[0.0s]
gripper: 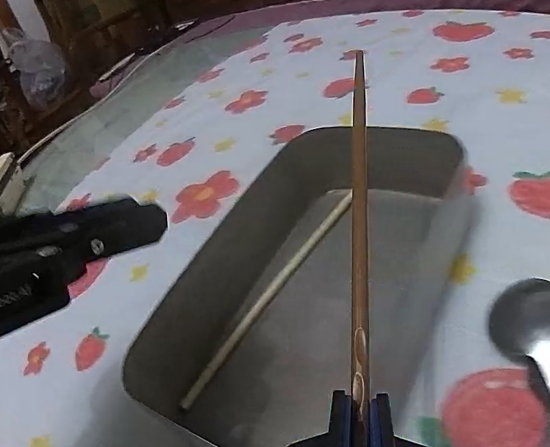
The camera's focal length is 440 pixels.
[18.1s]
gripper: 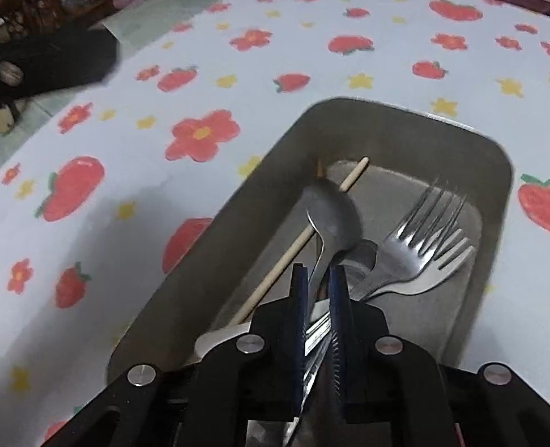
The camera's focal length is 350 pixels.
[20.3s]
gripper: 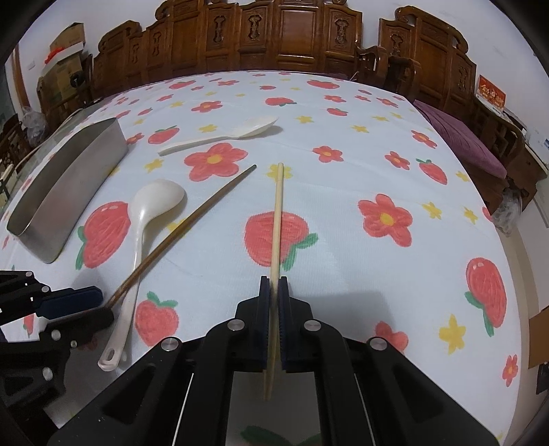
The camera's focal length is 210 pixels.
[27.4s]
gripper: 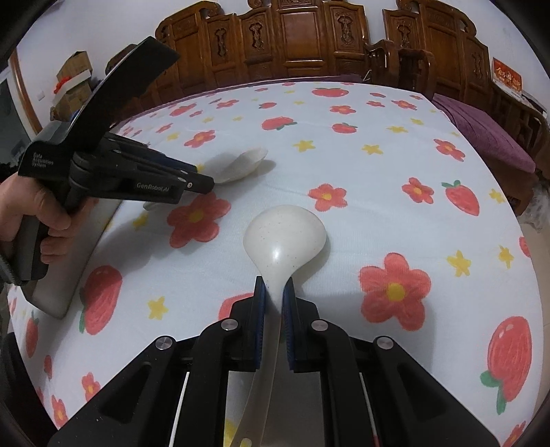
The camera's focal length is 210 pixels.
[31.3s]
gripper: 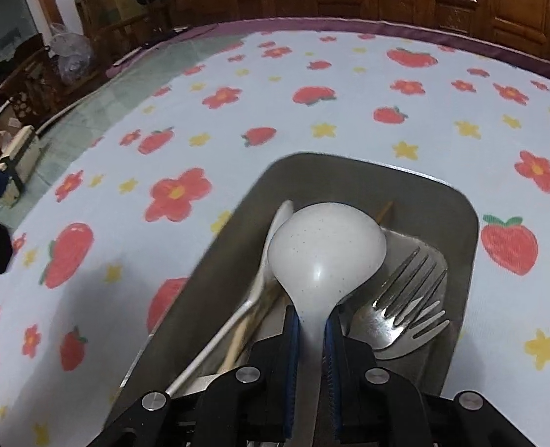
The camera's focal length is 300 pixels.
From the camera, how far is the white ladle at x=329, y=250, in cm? 12.2 cm
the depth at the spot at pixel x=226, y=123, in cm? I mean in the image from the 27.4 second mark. 32.4 cm
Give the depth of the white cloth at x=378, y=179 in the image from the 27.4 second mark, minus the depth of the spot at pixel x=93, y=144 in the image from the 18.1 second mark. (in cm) -13.8 cm
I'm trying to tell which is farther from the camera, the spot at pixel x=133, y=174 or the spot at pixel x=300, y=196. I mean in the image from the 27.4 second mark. The spot at pixel x=300, y=196
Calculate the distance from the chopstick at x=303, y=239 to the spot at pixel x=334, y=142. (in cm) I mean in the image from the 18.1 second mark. 6.9 cm
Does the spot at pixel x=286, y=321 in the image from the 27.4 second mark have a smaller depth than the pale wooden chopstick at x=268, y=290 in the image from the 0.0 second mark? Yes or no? Yes
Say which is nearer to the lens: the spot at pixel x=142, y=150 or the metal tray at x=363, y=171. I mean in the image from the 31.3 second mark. The metal tray at x=363, y=171
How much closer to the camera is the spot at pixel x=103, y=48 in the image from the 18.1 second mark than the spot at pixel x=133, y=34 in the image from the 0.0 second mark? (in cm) 166.3 cm
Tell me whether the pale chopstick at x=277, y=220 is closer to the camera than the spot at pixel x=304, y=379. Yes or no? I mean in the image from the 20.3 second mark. No
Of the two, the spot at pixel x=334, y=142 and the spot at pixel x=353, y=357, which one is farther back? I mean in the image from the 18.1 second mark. The spot at pixel x=334, y=142
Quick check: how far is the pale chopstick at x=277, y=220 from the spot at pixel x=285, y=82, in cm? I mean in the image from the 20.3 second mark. 41.5 cm
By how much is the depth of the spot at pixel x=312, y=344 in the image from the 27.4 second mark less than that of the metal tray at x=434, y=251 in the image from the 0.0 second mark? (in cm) 12.9 cm
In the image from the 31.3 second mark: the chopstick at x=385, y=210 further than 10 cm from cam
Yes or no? Yes
